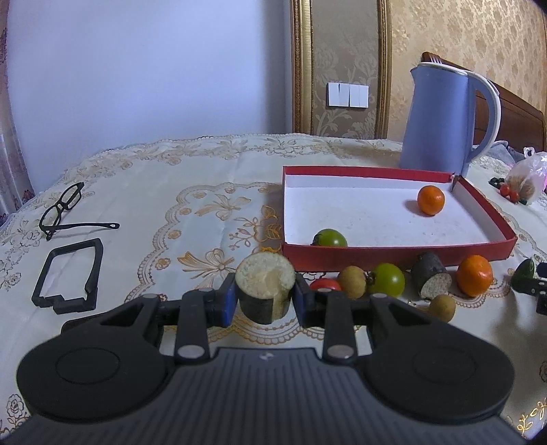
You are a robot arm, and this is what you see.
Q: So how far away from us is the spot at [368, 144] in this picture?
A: Around 60.9 cm.
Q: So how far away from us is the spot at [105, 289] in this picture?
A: Around 22.0 cm.
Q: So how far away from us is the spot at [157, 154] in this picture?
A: Around 56.1 cm.
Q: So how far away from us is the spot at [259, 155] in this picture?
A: Around 52.1 cm.
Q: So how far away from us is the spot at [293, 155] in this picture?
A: Around 52.2 cm.
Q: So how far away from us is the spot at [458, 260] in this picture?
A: Around 22.2 cm.
